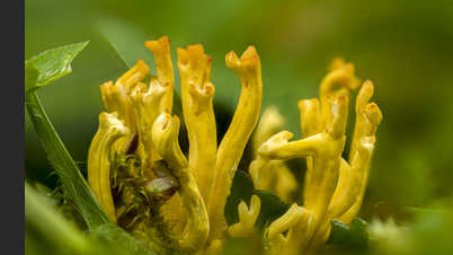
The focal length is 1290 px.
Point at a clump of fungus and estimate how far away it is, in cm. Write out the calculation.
Position in the image: (212, 166)
Edges: (90, 152), (370, 166)
Span in the image = √((370 - 90)² + (166 - 152)²) = 280 px
Physical span ≈ 4.6 cm
Distance = focal length · physical span / span in the image = 1290 · 4.6 / 280 = 21.2 cm
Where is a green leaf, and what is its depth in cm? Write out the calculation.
Position in the image: (64, 165)
Edges: (26, 94), (98, 225)
Span in the image = √((98 - 26)² + (225 - 94)²) = 149 px
Physical span ≈ 2.4 cm
Distance = focal length · physical span / span in the image = 1290 · 2.4 / 149 = 20.8 cm
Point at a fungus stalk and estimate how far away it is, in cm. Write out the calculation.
Position in the image: (234, 134)
Edges: (210, 240), (252, 46)
Span in the image = √((252 - 210)² + (240 - 46)²) = 198 px
Physical span ≈ 3.3 cm
Distance = focal length · physical span / span in the image = 1290 · 3.3 / 198 = 21.5 cm
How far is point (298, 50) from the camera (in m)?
0.258
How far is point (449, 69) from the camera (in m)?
0.248
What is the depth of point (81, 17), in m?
0.255
